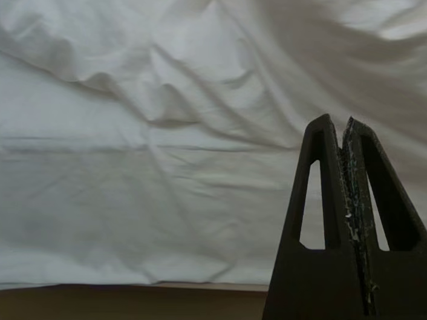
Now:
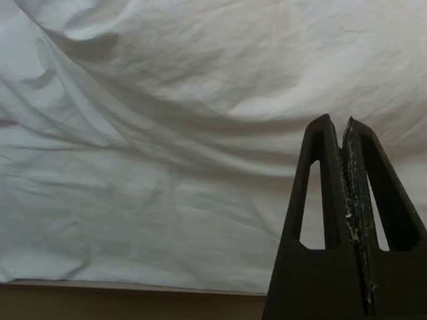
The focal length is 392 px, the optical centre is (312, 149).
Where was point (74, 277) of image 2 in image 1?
[218, 279]
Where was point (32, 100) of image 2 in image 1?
[229, 101]
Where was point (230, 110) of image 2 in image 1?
out of view
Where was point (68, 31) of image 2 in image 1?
[382, 31]
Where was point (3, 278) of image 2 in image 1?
[147, 280]
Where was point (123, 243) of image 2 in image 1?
[278, 245]
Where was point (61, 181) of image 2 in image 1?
[232, 183]
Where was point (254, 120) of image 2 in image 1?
out of view
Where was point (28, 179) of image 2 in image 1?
[198, 180]
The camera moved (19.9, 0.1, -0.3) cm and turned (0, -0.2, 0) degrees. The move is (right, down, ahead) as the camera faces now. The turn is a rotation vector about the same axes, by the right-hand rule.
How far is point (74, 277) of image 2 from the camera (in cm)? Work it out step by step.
Same point in image 1: (218, 279)
Lens distortion: small
Corrected for the turn = (218, 279) rotated by (0, 0.2, 0) degrees = (219, 279)
Disparity in x = 219 - 74 = 145 px
Pixels from centre = 219 - 312 = -93 px
Depth = (focal length * move right - pixels from centre * move ahead) / disparity = (392 * 19.9 - (-93) * (-0.3)) / 145 = (7800.8 - 27.9) / 145 = 7772.9 / 145 = 53.6 cm
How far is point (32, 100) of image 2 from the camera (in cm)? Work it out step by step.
Same point in image 1: (229, 101)
Lens distortion: small
Corrected for the turn = (229, 101) rotated by (0, 0.2, 0) degrees = (230, 101)
Disparity in x = 230 - 32 = 198 px
Pixels from centre = 230 - 312 = -82 px
Depth = (focal length * move right - pixels from centre * move ahead) / disparity = (392 * 19.9 - (-82) * (-0.3)) / 198 = (7800.8 - 24.6) / 198 = 7776.2 / 198 = 39.3 cm
